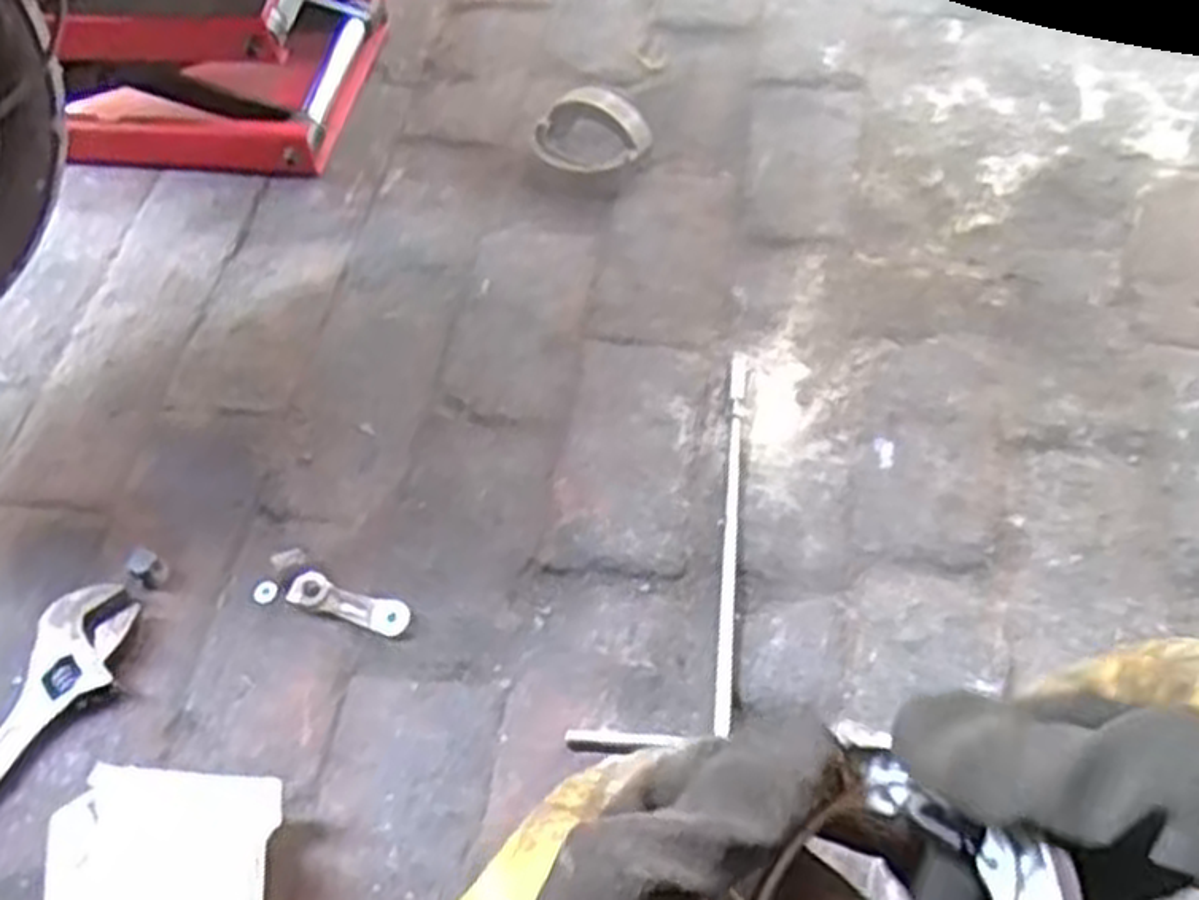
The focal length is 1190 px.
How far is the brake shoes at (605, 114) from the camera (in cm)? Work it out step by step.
Edges: (532, 134), (652, 133)
Actual span ≈ 10.1 cm
Span in the image = √((652 − 532)² + (134 − 133)²) = 120 px
Depth = focal length × actual span / span in the image = 1190 × 10.1 / 120 = 100.2 cm
